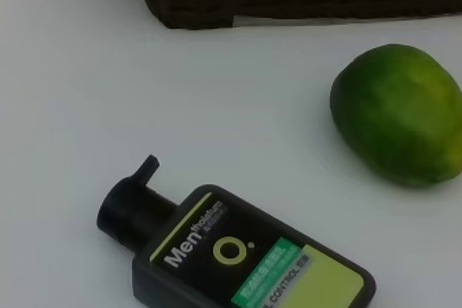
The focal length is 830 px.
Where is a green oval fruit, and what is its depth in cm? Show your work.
Pixel: (399, 107)
Endpoints: (352, 63), (460, 171)
Size in the image = √((460 - 352)² + (171 - 63)²) = 153 px
Physical size ≈ 8.3 cm
Distance = focal length × physical size / size in the image = 830 × 8.3 / 153 = 45.0 cm
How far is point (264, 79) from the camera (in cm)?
52.9
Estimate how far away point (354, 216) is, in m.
0.467
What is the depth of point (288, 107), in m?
0.515
